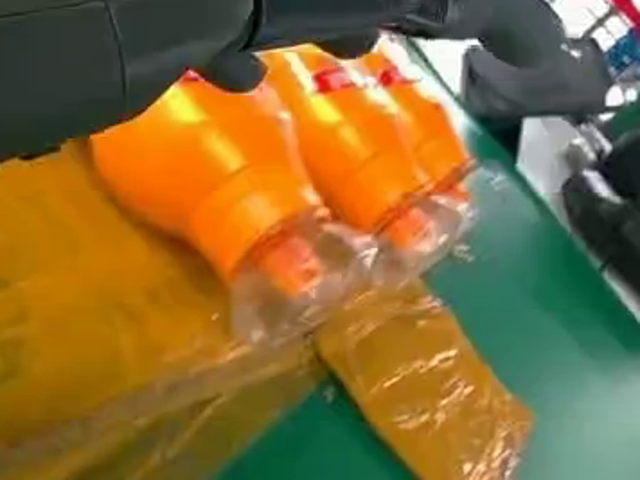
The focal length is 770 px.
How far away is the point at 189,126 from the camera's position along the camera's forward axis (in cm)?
29.3

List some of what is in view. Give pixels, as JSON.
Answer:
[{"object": "sheet", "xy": [13, 364]}]

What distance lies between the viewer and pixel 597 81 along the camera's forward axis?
2.716ft

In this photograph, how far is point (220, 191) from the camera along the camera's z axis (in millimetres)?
293

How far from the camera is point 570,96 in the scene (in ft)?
2.654
